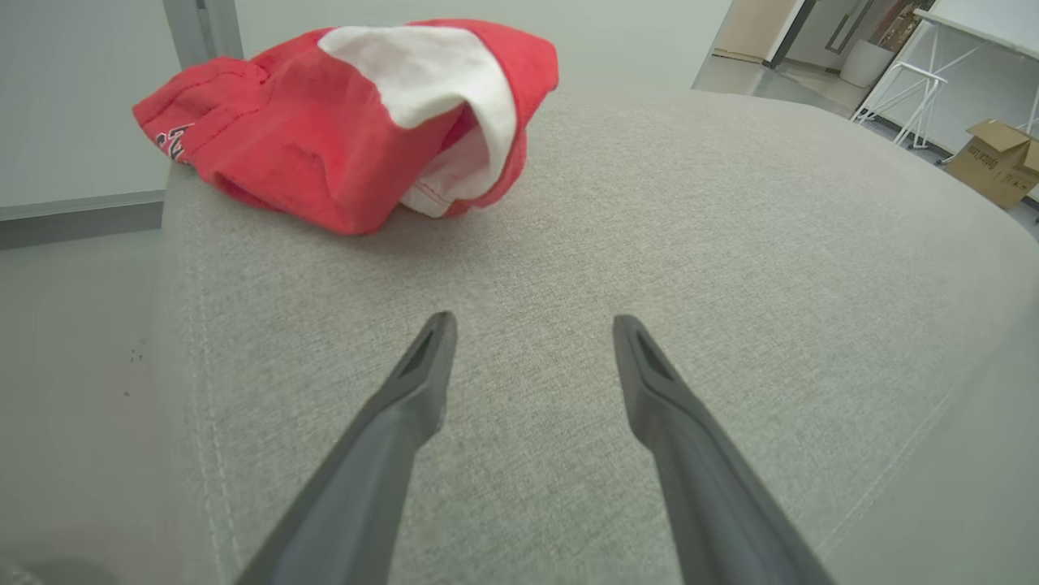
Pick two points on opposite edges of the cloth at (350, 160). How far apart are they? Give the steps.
Real size ≈ 8.8 cm
Endpoints: (340, 28), (356, 233)
Apparent size = √((356 − 340)² + (233 − 28)²) = 206 px
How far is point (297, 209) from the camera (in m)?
0.189
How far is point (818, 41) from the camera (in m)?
3.446
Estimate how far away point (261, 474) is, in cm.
13.8
